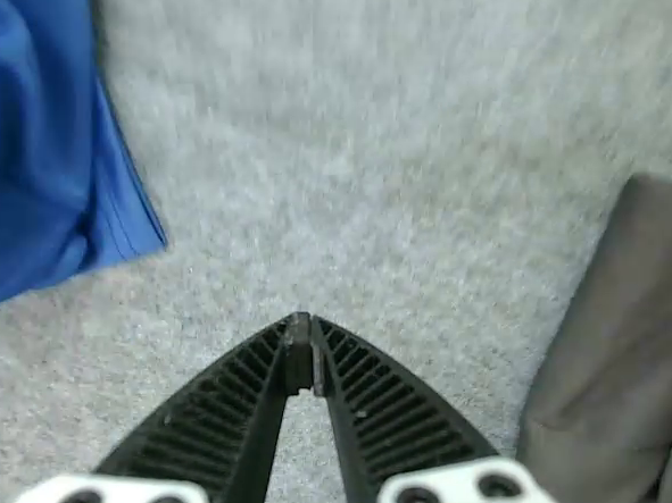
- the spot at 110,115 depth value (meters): 0.196
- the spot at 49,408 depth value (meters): 0.242
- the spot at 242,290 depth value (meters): 0.224
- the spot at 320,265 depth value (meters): 0.221
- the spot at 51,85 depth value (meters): 0.177
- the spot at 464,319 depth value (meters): 0.230
